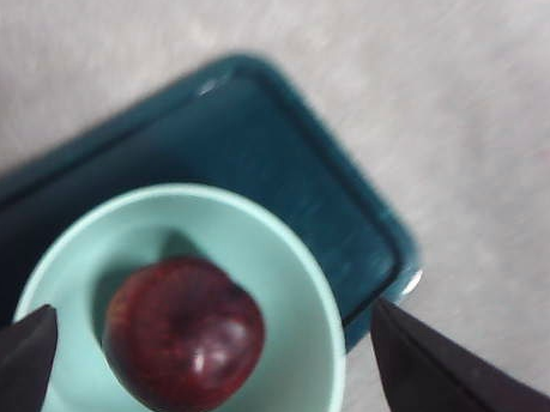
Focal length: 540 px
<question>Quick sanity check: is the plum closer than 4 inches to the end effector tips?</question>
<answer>Yes.</answer>
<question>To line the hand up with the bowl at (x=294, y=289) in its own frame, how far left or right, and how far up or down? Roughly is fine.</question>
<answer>1 inch to the right, 2 inches down.</answer>
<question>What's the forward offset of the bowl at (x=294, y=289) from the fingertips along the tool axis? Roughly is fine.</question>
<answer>Approximately 4 inches.</answer>
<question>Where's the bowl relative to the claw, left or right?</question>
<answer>Right.</answer>
